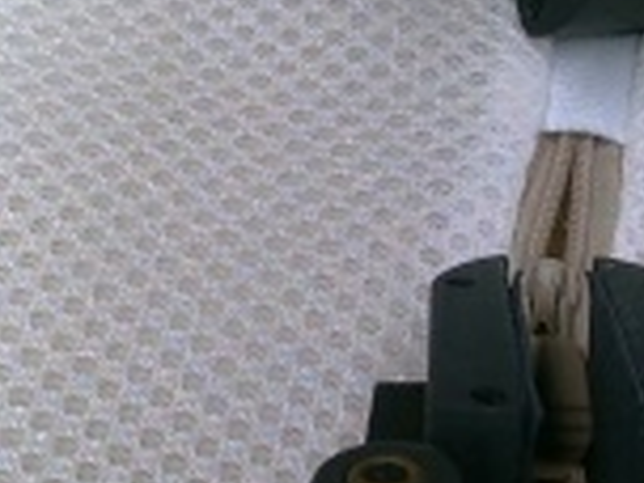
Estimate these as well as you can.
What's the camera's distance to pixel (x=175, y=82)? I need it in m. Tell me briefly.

0.141 meters.

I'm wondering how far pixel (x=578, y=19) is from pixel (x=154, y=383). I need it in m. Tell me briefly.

Around 0.073 meters, point to point.

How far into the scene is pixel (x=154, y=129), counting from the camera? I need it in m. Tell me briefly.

Roughly 0.138 meters.

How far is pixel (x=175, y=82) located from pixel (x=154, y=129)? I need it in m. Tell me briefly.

Approximately 0.008 meters.

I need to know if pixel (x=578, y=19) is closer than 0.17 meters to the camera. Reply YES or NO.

YES

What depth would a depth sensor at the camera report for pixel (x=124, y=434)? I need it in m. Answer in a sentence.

I'd estimate 0.118 meters.

